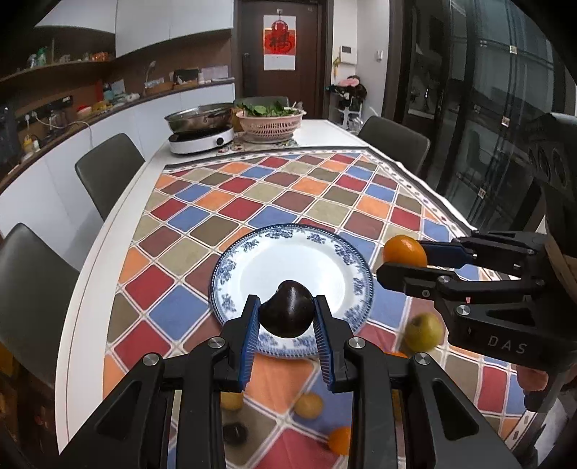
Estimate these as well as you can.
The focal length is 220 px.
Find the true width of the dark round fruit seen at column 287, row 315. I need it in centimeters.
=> Around 2.9 cm
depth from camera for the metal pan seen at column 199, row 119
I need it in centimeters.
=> Around 58.9 cm
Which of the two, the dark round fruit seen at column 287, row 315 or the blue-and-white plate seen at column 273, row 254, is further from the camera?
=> The blue-and-white plate
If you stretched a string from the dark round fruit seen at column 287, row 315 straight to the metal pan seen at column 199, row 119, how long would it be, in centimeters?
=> Around 71.0 cm
